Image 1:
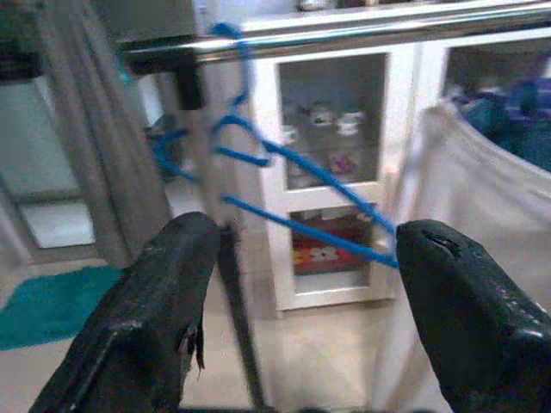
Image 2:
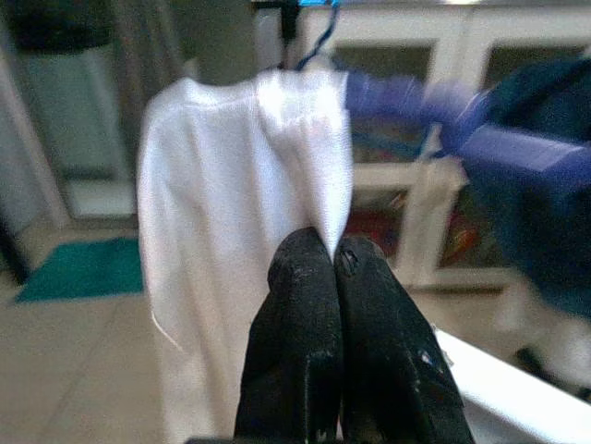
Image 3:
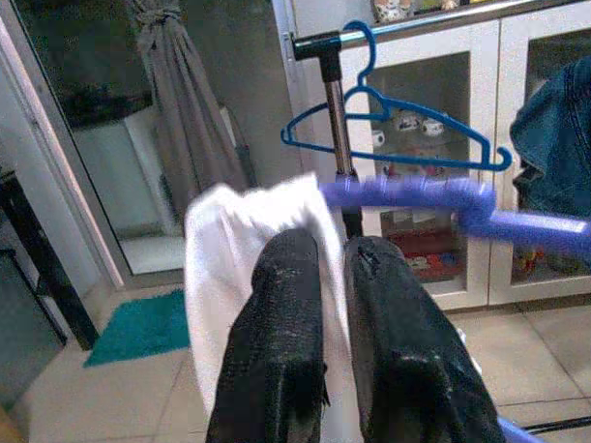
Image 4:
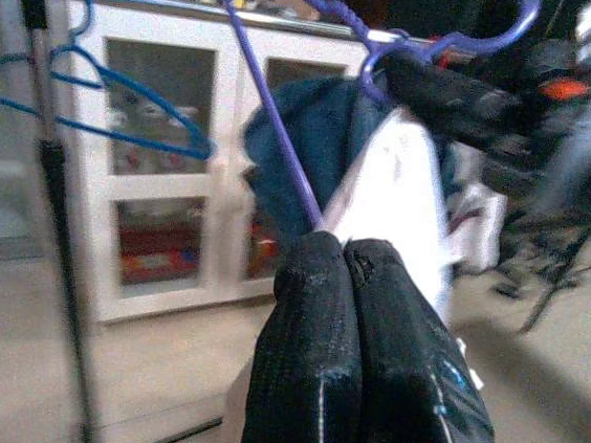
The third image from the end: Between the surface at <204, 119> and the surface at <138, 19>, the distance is 110 cm.
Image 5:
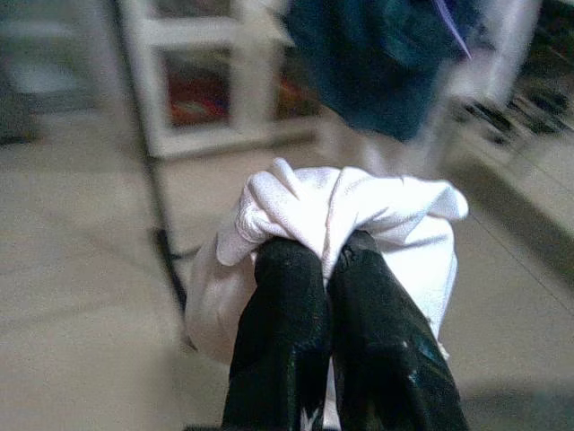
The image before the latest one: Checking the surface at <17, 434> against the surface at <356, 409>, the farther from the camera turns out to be the surface at <17, 434>.
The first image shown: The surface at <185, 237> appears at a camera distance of 8 cm.
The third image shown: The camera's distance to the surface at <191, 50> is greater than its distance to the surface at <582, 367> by 16 cm.
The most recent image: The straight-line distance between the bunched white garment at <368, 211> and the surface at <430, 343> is 4 cm.
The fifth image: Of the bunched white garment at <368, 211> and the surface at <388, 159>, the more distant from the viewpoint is the surface at <388, 159>.
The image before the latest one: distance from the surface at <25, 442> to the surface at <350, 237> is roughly 107 cm
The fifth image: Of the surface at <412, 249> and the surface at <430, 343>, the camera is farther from the surface at <412, 249>.
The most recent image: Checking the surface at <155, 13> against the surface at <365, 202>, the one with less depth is the surface at <365, 202>.
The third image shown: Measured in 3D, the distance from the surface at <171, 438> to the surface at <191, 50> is 104 cm.
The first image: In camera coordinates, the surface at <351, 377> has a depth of 90 cm.
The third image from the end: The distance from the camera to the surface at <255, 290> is 7 cm.
